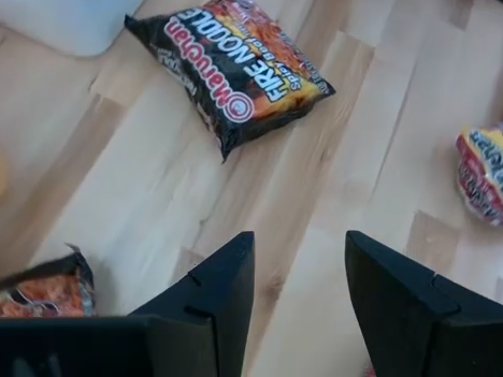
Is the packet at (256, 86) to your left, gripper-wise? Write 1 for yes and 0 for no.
1
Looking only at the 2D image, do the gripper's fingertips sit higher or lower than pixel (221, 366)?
higher
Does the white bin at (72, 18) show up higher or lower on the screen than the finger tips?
higher
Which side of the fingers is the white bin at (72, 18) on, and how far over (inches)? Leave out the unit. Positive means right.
-5.9
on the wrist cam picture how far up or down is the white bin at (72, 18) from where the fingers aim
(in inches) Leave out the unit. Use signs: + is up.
3.3
